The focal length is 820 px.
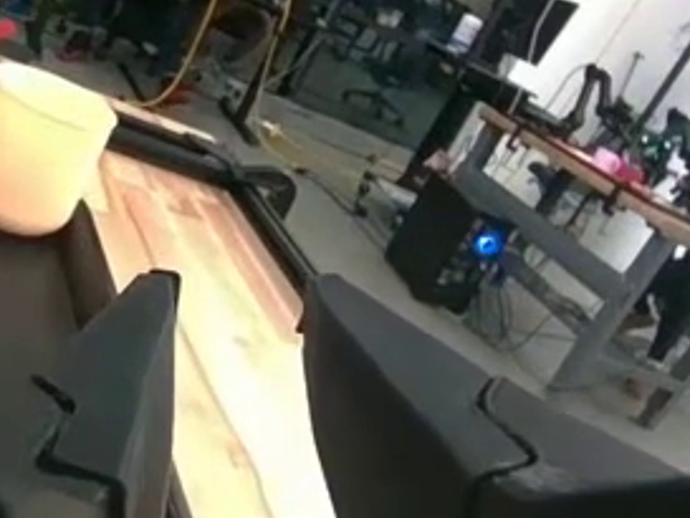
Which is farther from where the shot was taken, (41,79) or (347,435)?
(41,79)

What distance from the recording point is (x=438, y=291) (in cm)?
381.3

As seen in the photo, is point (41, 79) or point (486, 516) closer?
point (486, 516)

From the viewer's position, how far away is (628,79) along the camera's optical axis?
5102mm

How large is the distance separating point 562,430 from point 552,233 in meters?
3.689

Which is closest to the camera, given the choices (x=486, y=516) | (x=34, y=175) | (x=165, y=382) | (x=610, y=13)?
(x=486, y=516)

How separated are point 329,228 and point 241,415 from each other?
11.739ft

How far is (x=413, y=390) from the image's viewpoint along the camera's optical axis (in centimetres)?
7.6

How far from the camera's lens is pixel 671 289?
388.0cm

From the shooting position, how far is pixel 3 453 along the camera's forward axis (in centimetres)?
5.9

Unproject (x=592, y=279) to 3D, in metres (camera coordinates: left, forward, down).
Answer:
(-0.961, 3.579, 0.069)

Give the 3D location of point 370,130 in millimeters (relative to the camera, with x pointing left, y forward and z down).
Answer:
(-147, 5450, -843)

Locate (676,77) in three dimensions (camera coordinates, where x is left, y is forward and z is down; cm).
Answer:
(-174.1, 478.0, -99.3)

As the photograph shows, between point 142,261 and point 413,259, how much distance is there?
336.3 centimetres

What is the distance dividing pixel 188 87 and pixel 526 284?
91.52 inches

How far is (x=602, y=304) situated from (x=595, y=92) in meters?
1.021

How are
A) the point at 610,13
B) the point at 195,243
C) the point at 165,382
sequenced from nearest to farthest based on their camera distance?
the point at 165,382
the point at 195,243
the point at 610,13

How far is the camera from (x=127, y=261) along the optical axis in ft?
1.904

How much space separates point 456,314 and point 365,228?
2.421 ft

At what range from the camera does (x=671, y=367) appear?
3886 mm

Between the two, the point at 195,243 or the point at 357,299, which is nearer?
the point at 357,299

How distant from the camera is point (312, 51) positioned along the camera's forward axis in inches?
200.87

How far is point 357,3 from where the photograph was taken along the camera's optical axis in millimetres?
5057
